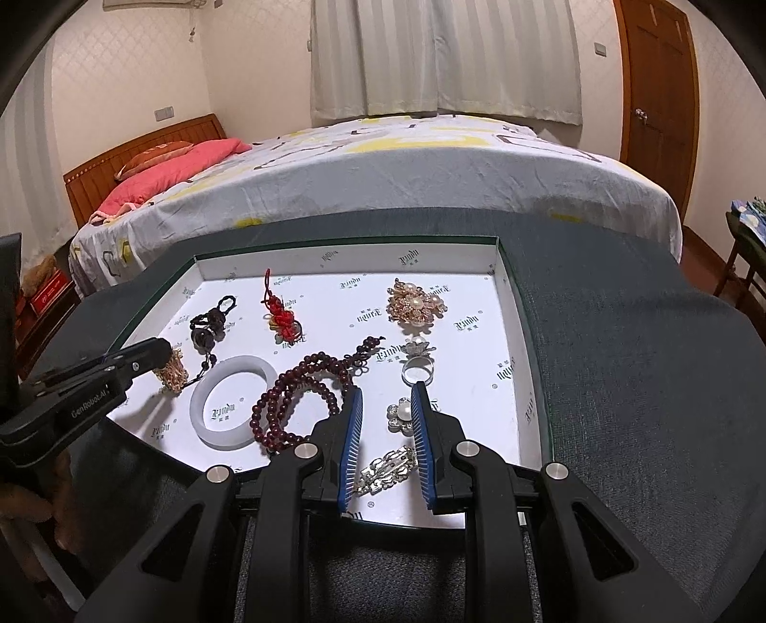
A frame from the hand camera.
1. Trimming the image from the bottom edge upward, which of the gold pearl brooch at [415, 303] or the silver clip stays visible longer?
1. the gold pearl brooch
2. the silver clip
1
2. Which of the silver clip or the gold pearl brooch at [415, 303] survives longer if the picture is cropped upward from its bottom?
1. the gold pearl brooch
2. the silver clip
1
